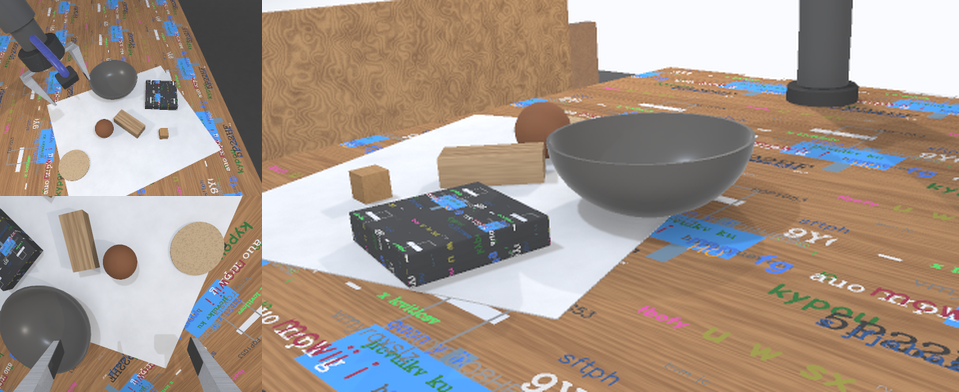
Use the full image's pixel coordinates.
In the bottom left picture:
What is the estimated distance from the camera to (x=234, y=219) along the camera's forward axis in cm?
26.3

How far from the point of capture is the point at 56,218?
0.945 ft

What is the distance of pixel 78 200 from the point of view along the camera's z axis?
27.8 cm

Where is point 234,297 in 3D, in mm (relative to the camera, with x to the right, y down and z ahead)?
(185, 6, 291)

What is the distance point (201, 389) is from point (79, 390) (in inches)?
10.59

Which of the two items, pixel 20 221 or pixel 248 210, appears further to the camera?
pixel 20 221

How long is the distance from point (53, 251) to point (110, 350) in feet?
0.745

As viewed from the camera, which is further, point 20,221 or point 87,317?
point 20,221

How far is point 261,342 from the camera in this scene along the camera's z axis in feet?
1.000

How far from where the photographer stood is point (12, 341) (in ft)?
0.995

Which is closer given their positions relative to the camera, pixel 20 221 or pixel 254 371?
pixel 20 221

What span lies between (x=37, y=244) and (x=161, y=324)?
281 mm

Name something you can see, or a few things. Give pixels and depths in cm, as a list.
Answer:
- block (79, 240): 26.6 cm
- bowl (44, 324): 33.5 cm
- coaster (197, 248): 27.3 cm
- box (11, 251): 28.6 cm
- ball (120, 261): 23.9 cm

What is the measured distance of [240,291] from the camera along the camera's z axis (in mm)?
287

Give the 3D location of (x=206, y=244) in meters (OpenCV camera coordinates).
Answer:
(0.127, -0.082, 0.270)

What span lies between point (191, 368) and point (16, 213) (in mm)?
448

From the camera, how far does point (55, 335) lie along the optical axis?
33.8cm

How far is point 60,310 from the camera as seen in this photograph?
1.065ft
